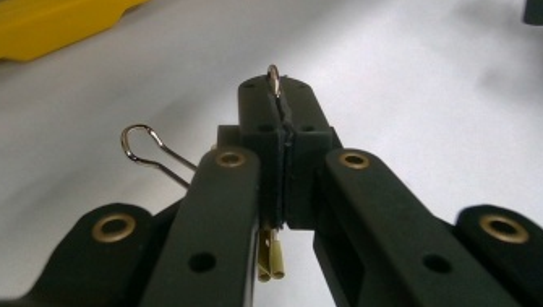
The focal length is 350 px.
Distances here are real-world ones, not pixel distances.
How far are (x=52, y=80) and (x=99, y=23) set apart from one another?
0.040 meters

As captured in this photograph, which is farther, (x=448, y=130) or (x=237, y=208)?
(x=448, y=130)

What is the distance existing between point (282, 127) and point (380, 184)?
0.102 feet

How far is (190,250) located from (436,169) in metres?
0.178

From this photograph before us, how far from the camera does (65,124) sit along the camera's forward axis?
0.490ft

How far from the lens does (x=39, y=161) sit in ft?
0.453

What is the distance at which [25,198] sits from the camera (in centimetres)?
12.9

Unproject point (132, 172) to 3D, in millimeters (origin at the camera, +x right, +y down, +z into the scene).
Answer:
(-60, 8, 148)

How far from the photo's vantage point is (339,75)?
218mm

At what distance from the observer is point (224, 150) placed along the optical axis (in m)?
0.086

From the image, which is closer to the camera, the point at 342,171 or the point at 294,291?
the point at 342,171

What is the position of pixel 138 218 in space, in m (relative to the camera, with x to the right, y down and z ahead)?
(-0.025, 0.012, 0.064)

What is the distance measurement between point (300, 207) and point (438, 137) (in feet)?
0.492

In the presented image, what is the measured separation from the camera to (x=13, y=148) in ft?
0.450

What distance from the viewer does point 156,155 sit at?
0.155 meters

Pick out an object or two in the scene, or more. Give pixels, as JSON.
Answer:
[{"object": "wire clip", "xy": [273, 82]}]

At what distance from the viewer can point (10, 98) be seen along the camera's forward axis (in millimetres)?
147
